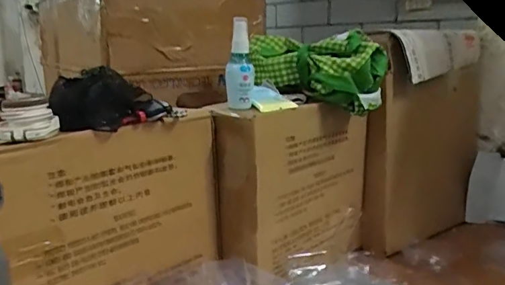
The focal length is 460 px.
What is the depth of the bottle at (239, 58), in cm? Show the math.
Edges: (244, 17), (237, 109)
True size ≈ 12.6 cm
Apparent size = sqrt((244 - 237)^2 + (109 - 17)^2) = 92 px
Depth = focal length * true size / apparent size = 460 * 12.6 / 92 = 63.0 cm
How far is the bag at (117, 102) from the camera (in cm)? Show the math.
Edges: (61, 131), (168, 104)
True size ≈ 12.3 cm
Apparent size = sqrt((168 - 61)^2 + (131 - 104)^2) = 110 px
Depth = focal length * true size / apparent size = 460 * 12.3 / 110 = 51.4 cm
